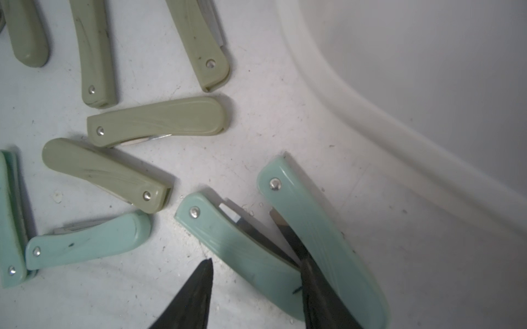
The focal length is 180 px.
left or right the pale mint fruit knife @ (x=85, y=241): left
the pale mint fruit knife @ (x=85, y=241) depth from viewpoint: 12 cm
